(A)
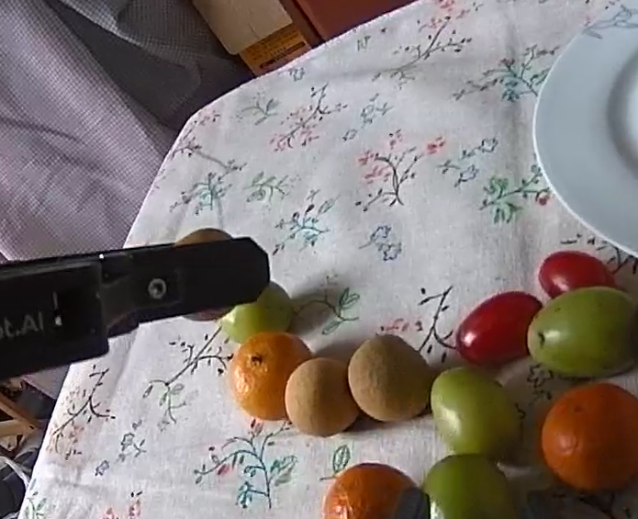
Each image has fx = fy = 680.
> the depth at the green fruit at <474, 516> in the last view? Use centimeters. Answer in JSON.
{"value_cm": 13.5}
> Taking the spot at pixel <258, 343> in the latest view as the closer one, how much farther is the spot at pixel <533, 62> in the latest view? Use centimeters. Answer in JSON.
{"value_cm": 6.7}
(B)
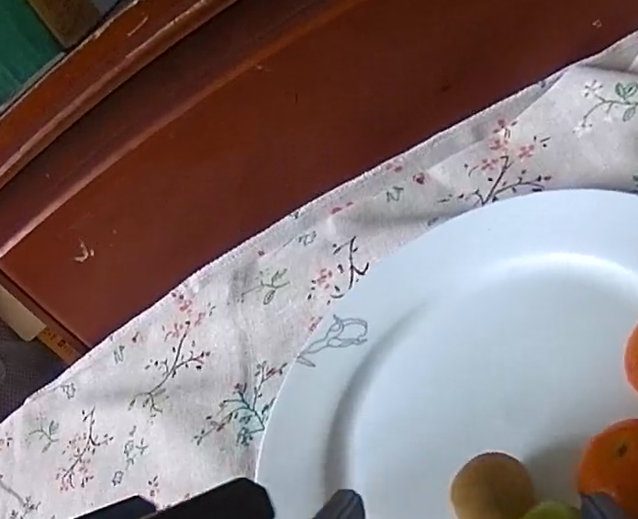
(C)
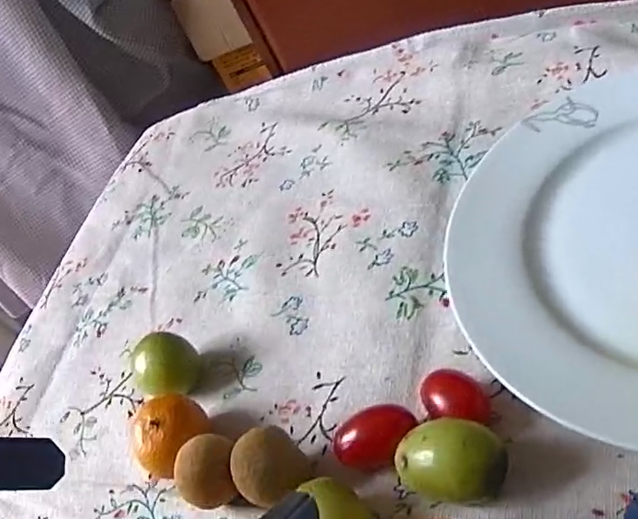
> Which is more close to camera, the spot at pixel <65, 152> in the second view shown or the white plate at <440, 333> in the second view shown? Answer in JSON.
{"value": "white plate at <440, 333> in the second view shown"}
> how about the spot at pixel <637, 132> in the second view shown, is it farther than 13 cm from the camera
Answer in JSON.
{"value": true}
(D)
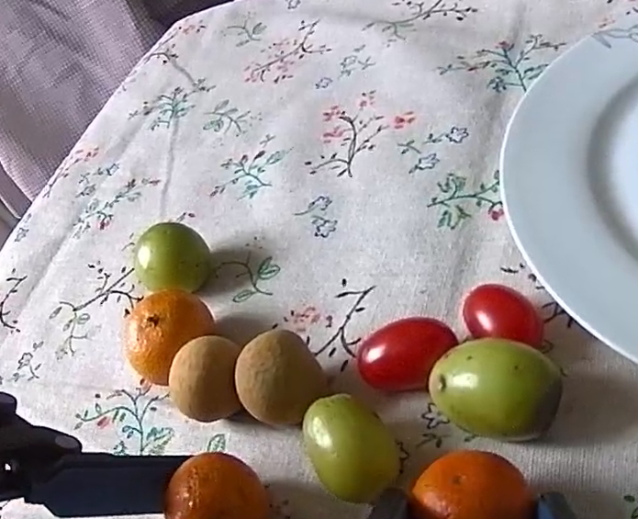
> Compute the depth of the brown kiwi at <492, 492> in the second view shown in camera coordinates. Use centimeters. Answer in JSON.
{"value_cm": 19.0}
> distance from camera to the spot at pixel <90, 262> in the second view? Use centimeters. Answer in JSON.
{"value_cm": 40.8}
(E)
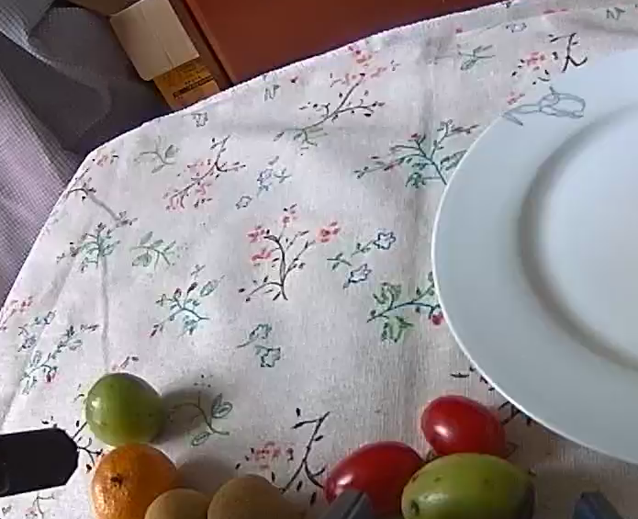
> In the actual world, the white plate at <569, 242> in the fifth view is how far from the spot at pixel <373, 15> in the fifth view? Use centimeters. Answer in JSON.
{"value_cm": 21.1}
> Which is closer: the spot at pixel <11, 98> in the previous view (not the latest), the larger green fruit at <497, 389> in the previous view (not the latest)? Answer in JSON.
{"value": "larger green fruit at <497, 389> in the previous view (not the latest)"}
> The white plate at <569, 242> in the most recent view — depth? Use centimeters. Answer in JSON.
{"value_cm": 22.9}
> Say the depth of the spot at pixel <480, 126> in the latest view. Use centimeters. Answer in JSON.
{"value_cm": 30.5}
